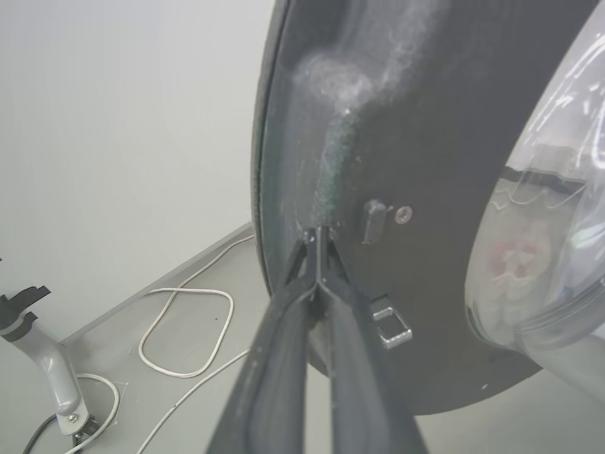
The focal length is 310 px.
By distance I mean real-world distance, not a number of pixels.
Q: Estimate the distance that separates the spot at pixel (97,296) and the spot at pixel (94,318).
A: Roughly 0.073 m.
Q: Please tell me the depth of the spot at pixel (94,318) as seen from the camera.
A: I'd say 0.870 m.
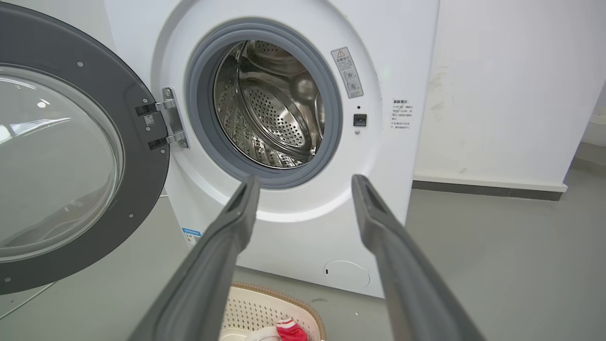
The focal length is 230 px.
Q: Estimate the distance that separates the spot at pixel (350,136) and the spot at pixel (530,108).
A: Roughly 0.798 m.
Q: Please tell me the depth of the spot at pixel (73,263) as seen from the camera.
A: I'd say 0.436 m.
